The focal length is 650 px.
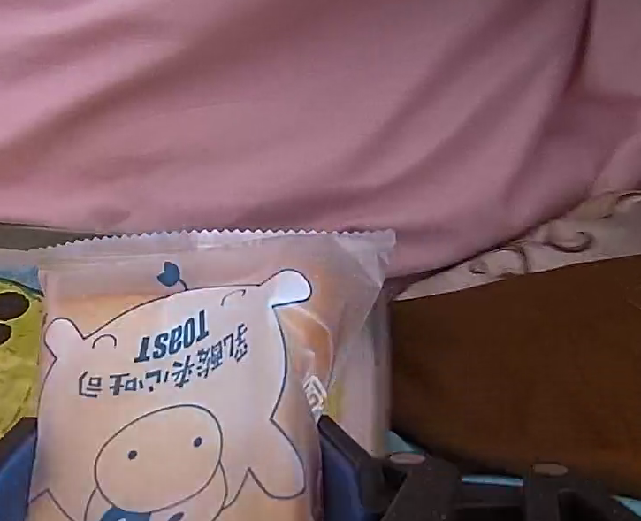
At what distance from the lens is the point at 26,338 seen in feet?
1.001

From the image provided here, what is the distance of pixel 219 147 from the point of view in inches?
13.45

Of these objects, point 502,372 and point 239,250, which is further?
point 502,372

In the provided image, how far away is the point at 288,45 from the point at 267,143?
0.054 meters

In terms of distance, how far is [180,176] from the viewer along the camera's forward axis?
34.3 cm

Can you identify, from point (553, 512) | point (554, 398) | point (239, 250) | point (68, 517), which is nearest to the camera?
point (553, 512)

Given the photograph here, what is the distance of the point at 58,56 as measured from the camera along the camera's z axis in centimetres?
31.4

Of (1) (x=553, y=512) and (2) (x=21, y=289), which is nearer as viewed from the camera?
(1) (x=553, y=512)

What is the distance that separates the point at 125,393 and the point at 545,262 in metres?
0.241

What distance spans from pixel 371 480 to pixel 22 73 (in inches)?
11.95

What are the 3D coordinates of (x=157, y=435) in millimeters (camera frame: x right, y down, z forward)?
(-30, 34, 120)

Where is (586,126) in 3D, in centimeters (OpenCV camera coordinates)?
(15.9, -7.7, 35.7)

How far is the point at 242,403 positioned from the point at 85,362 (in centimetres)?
4.0

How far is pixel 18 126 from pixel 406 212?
0.214m

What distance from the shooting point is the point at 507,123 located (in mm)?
351

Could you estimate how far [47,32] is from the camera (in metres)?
0.311

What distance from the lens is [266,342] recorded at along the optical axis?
0.127 m

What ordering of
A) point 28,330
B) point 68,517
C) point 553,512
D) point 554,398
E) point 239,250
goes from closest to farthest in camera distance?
point 553,512, point 68,517, point 239,250, point 554,398, point 28,330

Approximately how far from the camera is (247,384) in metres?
0.123

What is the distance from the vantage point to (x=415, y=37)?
0.345m

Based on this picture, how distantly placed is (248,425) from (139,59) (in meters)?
0.254

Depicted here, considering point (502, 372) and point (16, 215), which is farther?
point (16, 215)

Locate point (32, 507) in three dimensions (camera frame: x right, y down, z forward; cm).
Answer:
(-5.4, 4.9, 11.2)
